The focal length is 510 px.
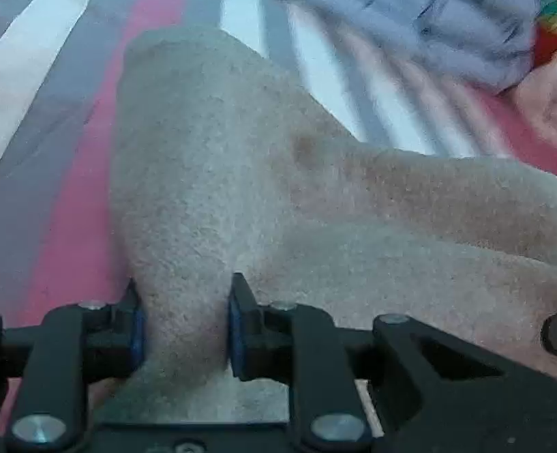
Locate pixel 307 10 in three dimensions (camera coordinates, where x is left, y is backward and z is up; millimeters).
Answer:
(-53, -745, 332)

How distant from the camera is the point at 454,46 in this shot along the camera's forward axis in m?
0.851

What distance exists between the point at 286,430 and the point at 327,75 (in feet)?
1.839

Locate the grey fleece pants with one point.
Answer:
(271, 191)

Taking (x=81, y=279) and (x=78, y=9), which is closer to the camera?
(x=81, y=279)

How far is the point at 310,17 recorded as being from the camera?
0.720 metres

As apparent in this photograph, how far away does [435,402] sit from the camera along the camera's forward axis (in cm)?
7.1

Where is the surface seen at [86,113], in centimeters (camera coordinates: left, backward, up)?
(13.8, -34.5, 8.1)

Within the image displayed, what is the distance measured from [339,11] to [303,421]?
31.33 inches

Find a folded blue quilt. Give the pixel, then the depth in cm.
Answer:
[400, 0], 78.6 cm

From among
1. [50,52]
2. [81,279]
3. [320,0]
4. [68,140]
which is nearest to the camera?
[81,279]

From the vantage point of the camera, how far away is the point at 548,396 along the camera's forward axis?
0.070 metres

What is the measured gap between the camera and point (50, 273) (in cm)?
24.4

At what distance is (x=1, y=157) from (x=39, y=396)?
26.1 centimetres

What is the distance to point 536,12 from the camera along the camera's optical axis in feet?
2.645

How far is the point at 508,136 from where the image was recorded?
77.4 cm

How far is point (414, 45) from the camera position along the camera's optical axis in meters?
0.823

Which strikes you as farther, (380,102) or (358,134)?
(380,102)

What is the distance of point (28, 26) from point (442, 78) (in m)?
0.660
